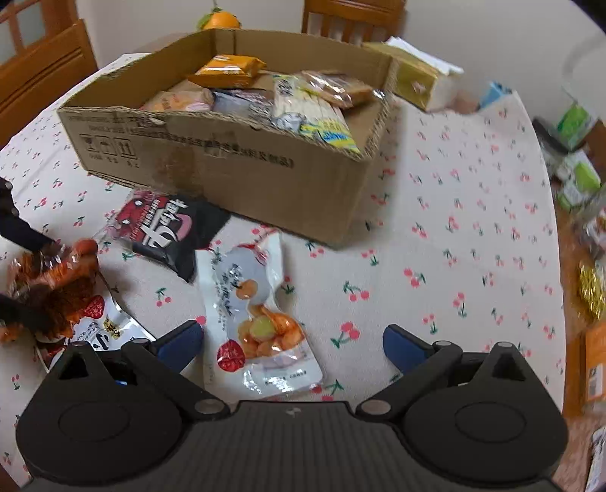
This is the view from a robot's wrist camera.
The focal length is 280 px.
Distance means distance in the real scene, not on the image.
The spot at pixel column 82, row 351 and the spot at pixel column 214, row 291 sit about 85 mm from each other.
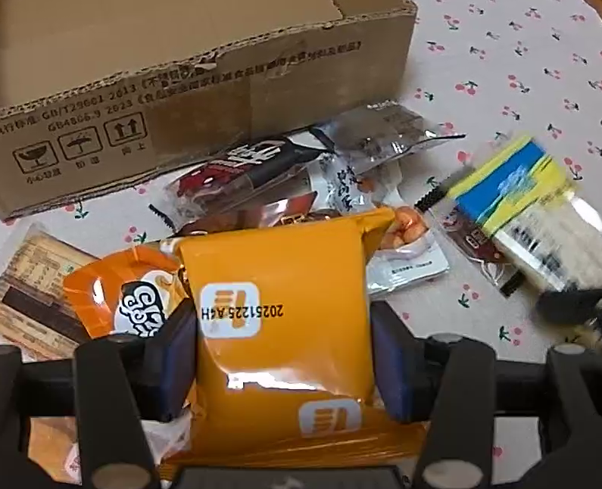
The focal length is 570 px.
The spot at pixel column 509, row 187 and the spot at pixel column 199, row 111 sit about 161 mm from each other.
